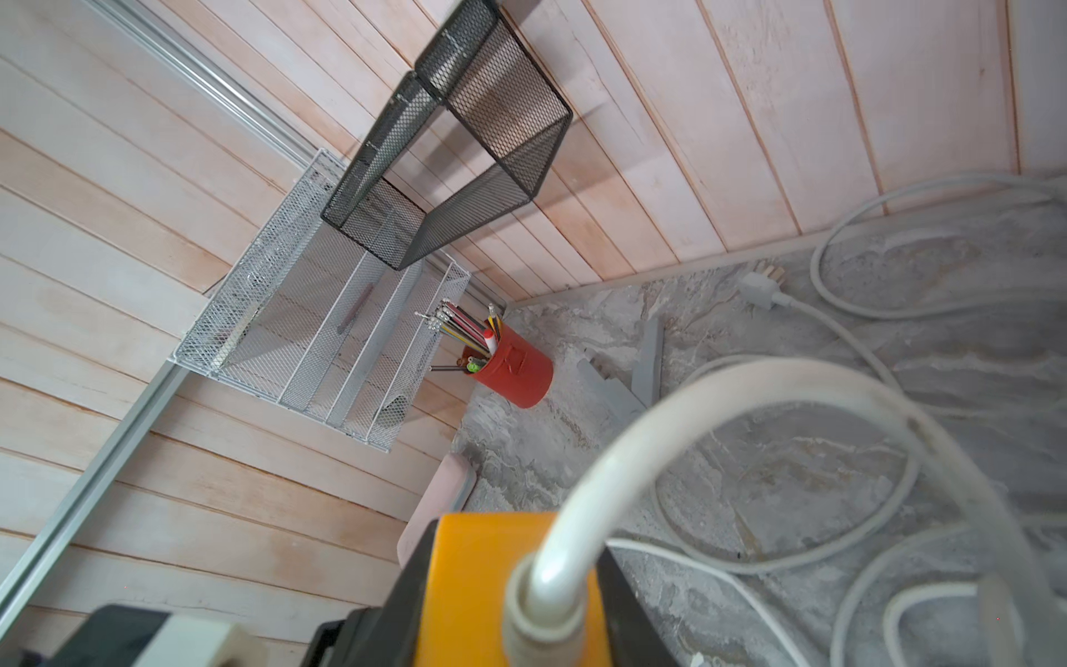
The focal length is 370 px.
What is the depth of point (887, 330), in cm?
30.8
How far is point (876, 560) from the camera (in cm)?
25.0
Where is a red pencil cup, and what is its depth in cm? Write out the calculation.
Location: (517, 373)
Edge pixels: (501, 394), (532, 345)
Span in pixels = sqrt((532 - 501)^2 + (394 - 345)^2) = 58 px
Real span ≈ 8.4 cm
Depth = focal length * real span / span in pixels = 370 * 8.4 / 58 = 53.6 cm
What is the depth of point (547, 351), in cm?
63.3
